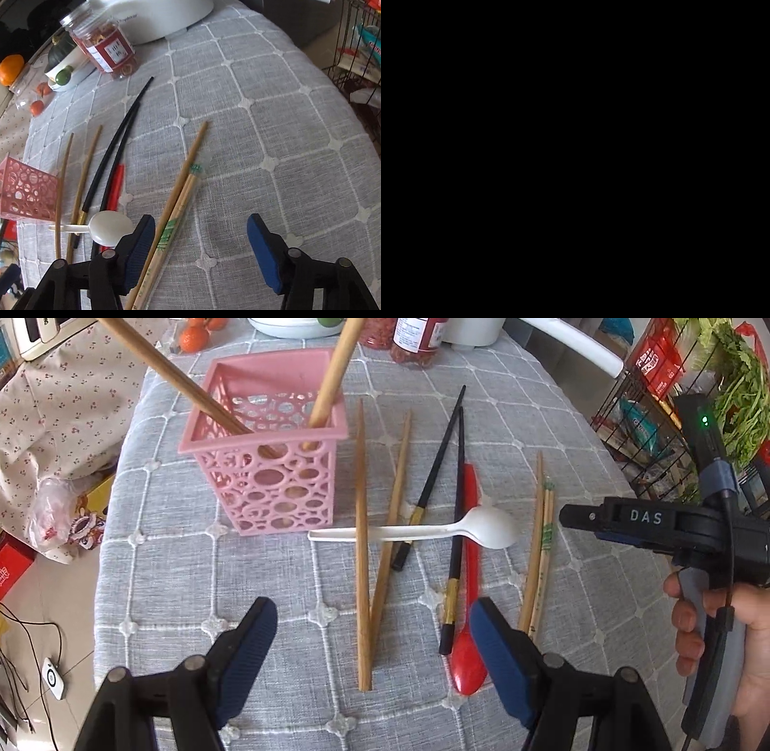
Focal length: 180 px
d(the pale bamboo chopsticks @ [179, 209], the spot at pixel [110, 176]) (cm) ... 9.1
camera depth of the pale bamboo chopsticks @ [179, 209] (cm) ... 15.2
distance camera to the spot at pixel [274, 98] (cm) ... 17.2
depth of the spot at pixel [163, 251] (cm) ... 14.2
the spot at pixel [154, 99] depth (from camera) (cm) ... 22.3
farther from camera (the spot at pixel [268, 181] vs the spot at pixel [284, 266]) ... spot at pixel [268, 181]
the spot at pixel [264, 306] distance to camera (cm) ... 9.8
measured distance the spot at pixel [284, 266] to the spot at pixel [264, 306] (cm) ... 8.0
